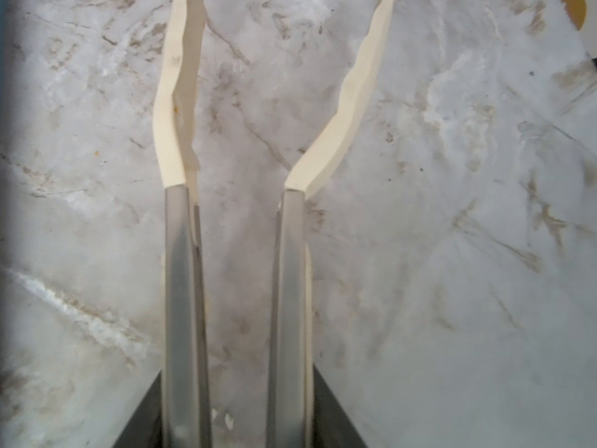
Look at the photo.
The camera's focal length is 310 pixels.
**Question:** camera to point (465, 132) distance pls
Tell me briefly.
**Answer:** Along the camera's viewing axis, point (465, 132) is 16.3 cm out.

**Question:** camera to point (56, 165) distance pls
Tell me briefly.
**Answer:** Along the camera's viewing axis, point (56, 165) is 11.4 cm out.

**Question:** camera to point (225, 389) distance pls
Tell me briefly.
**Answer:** Along the camera's viewing axis, point (225, 389) is 11.5 cm out.

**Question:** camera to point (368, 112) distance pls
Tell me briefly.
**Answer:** Along the camera's viewing axis, point (368, 112) is 15.4 cm out.

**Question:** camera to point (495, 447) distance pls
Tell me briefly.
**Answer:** Along the camera's viewing axis, point (495, 447) is 13.5 cm out.

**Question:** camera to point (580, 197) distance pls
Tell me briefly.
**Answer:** Along the camera's viewing axis, point (580, 197) is 16.9 cm out.

